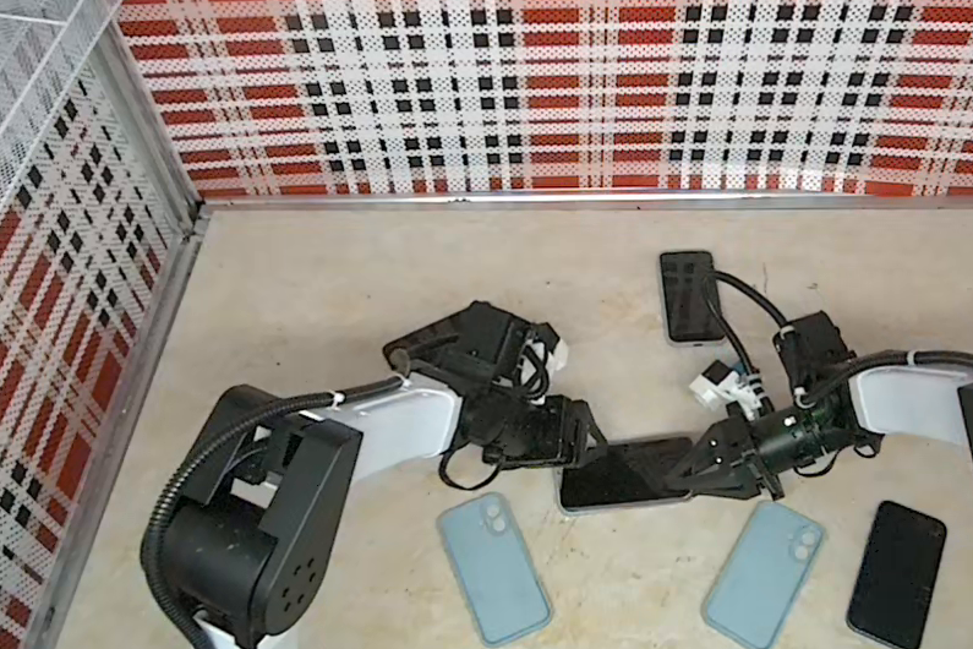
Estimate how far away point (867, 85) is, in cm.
115.5
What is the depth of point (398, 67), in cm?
112.0
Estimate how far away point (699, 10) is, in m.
1.064
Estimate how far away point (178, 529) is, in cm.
52.1
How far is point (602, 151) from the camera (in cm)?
124.8
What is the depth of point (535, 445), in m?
0.872
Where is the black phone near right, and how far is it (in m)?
(896, 577), 0.898 m
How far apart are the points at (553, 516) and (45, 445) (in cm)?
54.7
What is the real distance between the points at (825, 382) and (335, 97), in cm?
72.4
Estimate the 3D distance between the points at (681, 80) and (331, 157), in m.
0.488
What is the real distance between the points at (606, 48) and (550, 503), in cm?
54.9
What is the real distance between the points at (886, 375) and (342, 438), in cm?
43.1
